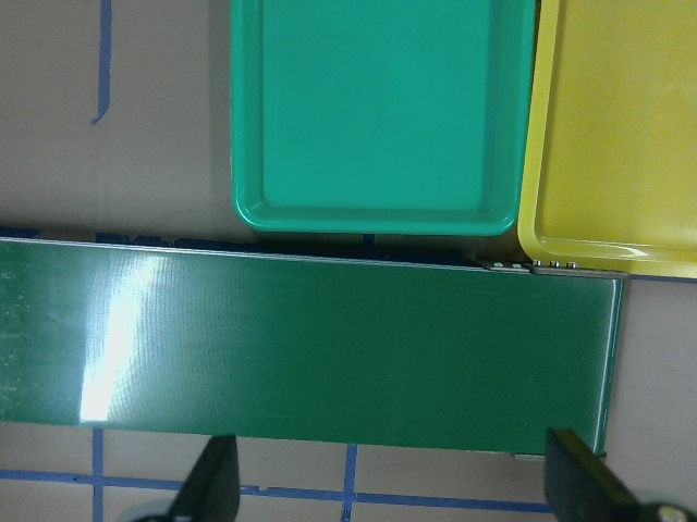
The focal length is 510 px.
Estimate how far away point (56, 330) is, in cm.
40.8
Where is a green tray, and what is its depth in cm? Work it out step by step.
Location: (381, 111)
Endpoints: (232, 117), (526, 117)
Span in the image = 526 - 232 = 294 px
Physical span ~ 24.9 cm
Depth = focal length * physical span / span in the image = 510 * 24.9 / 294 = 43.2 cm
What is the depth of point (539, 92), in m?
0.423
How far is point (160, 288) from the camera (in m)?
0.403
